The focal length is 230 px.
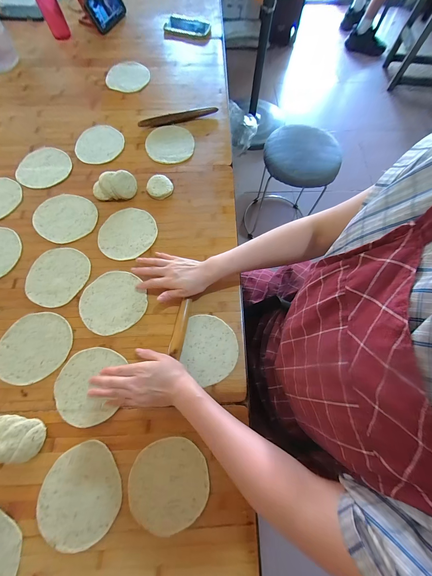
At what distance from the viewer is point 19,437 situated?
37.6cm

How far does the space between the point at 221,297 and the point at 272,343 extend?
142mm

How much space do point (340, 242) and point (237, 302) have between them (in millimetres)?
239

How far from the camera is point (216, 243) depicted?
1.735ft

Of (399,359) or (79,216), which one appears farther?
(79,216)

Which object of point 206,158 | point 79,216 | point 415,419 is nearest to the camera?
point 415,419

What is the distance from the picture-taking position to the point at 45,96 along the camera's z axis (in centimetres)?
67.7

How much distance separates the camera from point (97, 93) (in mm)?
688

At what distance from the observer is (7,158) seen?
23.90 inches

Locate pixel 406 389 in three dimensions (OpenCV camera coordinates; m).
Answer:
(0.138, 0.073, 0.163)

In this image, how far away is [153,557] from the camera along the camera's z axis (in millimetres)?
349

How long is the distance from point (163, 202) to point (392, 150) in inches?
74.84

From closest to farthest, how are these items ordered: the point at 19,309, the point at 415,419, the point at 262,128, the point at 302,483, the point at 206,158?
the point at 415,419 → the point at 302,483 → the point at 19,309 → the point at 206,158 → the point at 262,128

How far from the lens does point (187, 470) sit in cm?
38.3

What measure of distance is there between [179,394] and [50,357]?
0.273m

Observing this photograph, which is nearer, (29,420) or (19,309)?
(29,420)

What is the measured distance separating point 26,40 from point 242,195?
1054 mm

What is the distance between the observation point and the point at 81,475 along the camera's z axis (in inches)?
14.88

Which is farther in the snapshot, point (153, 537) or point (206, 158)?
point (206, 158)

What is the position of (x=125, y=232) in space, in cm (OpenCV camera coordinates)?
(-21.3, -12.9, 52.8)

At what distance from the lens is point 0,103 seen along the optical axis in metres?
0.671

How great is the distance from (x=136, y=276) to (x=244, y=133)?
4.525 feet

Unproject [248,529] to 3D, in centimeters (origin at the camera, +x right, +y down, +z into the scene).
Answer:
(5.2, 38.4, 35.9)
